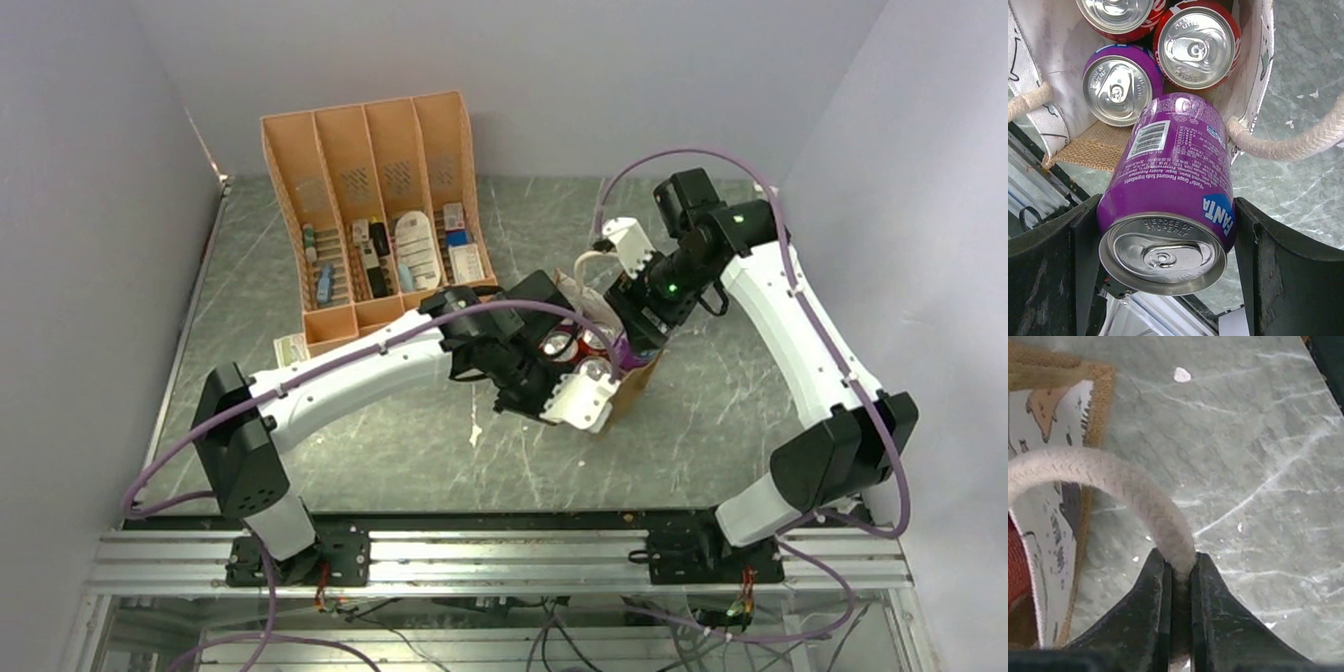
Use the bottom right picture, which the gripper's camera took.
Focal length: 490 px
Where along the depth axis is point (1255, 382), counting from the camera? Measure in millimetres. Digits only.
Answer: 295
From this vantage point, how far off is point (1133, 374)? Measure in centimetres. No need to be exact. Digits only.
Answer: 31
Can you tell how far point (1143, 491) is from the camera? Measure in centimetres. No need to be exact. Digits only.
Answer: 12
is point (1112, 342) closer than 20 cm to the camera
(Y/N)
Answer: N
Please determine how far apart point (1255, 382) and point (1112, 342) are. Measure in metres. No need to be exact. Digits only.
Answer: 0.09
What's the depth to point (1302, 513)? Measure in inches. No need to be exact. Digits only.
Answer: 12
